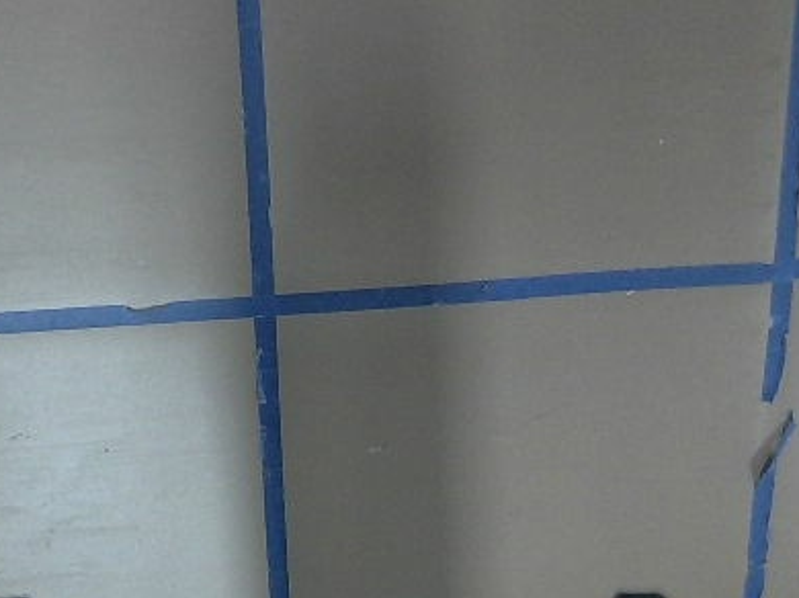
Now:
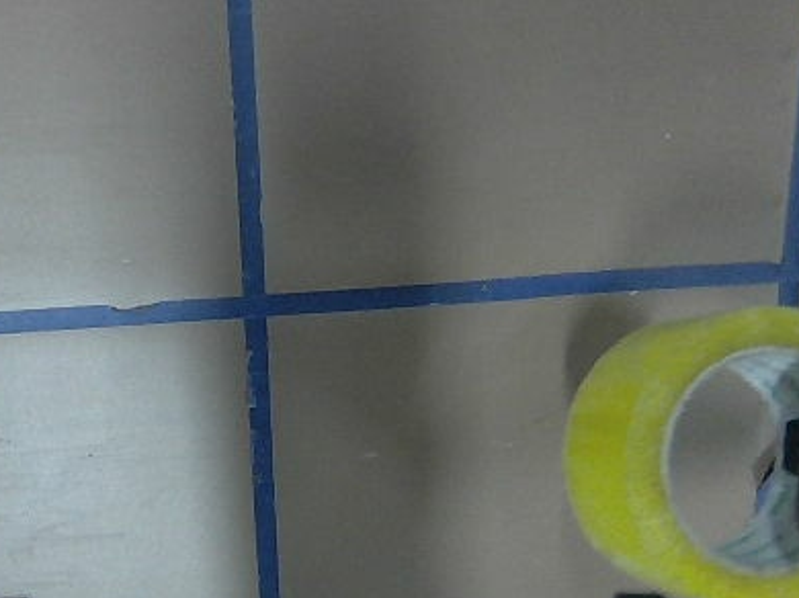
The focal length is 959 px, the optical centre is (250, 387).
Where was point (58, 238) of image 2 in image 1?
[76, 241]
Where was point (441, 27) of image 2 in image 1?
[442, 38]
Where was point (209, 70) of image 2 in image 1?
[221, 80]
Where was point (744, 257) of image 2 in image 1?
[738, 258]
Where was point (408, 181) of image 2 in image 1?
[411, 185]
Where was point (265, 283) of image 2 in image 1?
[274, 284]
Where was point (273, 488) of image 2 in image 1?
[282, 482]
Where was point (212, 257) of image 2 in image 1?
[223, 258]
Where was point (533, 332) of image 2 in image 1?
[533, 331]
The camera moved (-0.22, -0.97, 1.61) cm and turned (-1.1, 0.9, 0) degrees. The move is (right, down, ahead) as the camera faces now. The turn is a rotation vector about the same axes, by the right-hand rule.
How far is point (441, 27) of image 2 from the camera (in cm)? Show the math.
Same point in image 1: (442, 38)
Lens distortion: small
Without the rotation = (442, 38) rotated by (1.1, -0.9, 0) degrees = (428, 18)
Disparity in x = 428 - 441 = -13 px
Pixels from centre = 428 - 250 = 178 px
Depth = (focal length * move right - pixels from centre * move ahead) / disparity = (959 * (-0.22) - 178 * 1.61) / (-13) = (-210.98 - 286.58) / (-13) = -497.56 / (-13) = 38.3 cm
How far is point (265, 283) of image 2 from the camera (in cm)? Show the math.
Same point in image 1: (274, 284)
Lens distortion: small
Without the rotation = (274, 284) rotated by (1.1, -0.9, 0) degrees = (259, 265)
Disparity in y = 265 - 283 = -18 px
Pixels from centre = 265 - 387 = -122 px
Depth = (focal length * move down - pixels from centre * move ahead) / disparity = (959 * (-0.97) - (-122) * 1.61) / (-18) = (-930.23 - (-196.42)) / (-18) = -733.81 / (-18) = 40.8 cm
